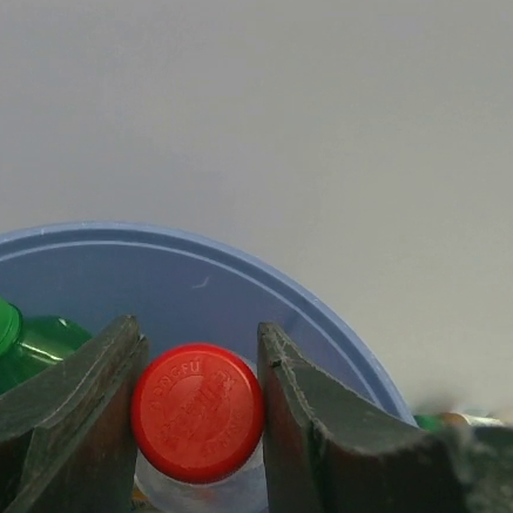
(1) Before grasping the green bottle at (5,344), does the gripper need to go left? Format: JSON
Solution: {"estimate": true}
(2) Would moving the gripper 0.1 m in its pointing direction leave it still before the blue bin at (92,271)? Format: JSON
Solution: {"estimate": false}
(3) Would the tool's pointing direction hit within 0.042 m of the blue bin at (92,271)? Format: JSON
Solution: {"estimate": false}
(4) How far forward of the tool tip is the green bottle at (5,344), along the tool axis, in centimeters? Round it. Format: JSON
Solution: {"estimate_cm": 3}
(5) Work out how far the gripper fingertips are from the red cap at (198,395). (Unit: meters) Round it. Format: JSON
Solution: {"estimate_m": 0.04}
